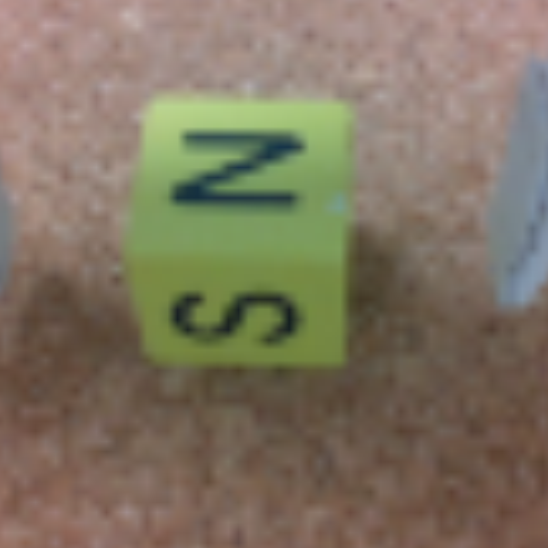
At what distance from the camera does the point at column 76, row 96 appear in mm? A rough figure will do.
Answer:
Relative to the camera, the point at column 76, row 96 sits at a depth of 228 millimeters.
Not the pixel distance, the real one: how far is the yellow block at column 258, row 238 from the point at column 421, row 147 in mm? A rough figure will do.
Answer:
The real-world distance between the yellow block at column 258, row 238 and the point at column 421, row 147 is approximately 66 millimeters.
Ranking the point at column 421, row 147 and the point at column 370, row 421 by distance from the camera, which comes out farther?
Answer:
In this photo, of the point at column 421, row 147 and the point at column 370, row 421, the more distant one is the point at column 421, row 147.
Guess how far the yellow block at column 258, row 238 is from the lens. Use mm. A rough figure will do.
Answer:
From the viewpoint of this photo, the yellow block at column 258, row 238 is 163 millimeters away.
Find the distance between the point at column 76, row 309 and the camera. Use mm. A rough figure will do.
Answer:
The point at column 76, row 309 is at a depth of 198 millimeters.
From the camera's point of view, which is nearer: the point at column 86, row 238 or the point at column 86, row 471?
Answer:
Between the point at column 86, row 238 and the point at column 86, row 471, the one more in the foreground is the point at column 86, row 471.
Are the camera and the point at column 35, row 350 separated by more than 300 millimeters? True or false?
Answer:
false
